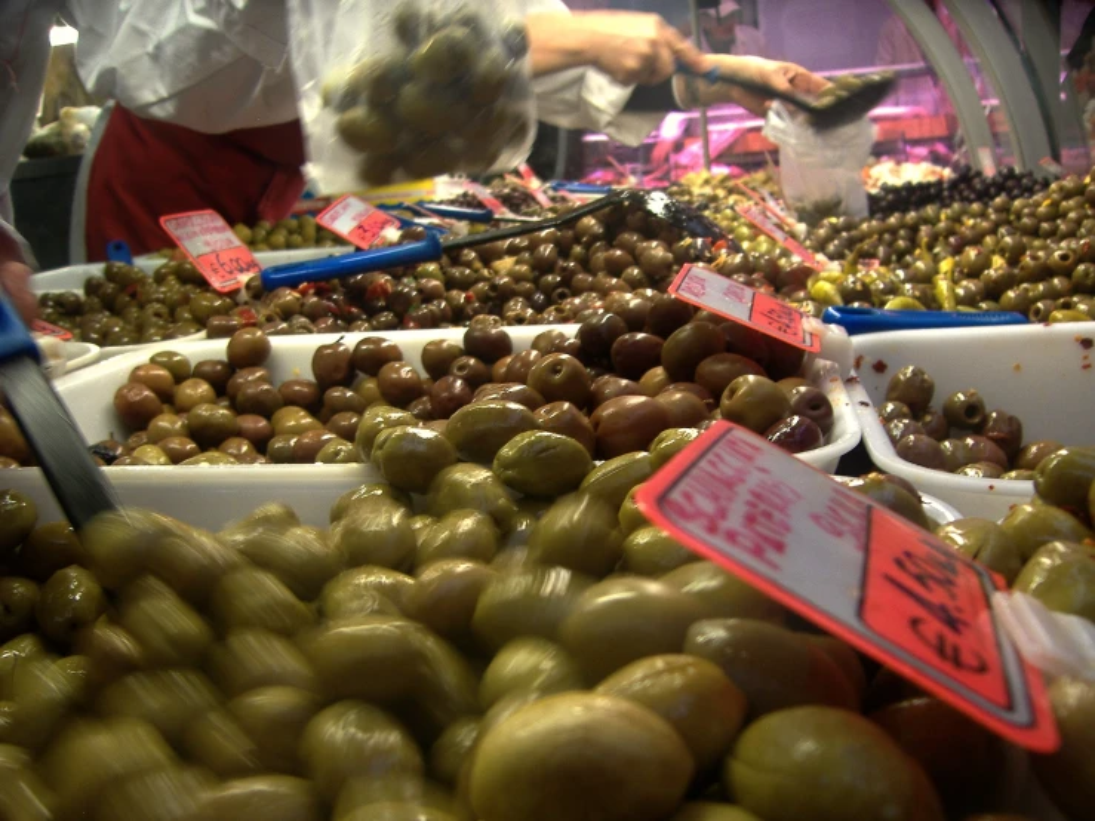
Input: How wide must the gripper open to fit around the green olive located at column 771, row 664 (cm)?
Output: 1.8 centimetres
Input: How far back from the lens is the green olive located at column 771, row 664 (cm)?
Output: 24.4 centimetres
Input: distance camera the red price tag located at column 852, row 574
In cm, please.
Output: 23.2 centimetres
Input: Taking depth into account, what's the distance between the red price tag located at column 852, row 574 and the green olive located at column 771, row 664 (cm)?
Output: 2.6 centimetres
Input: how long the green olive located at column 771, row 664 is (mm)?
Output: 35 millimetres
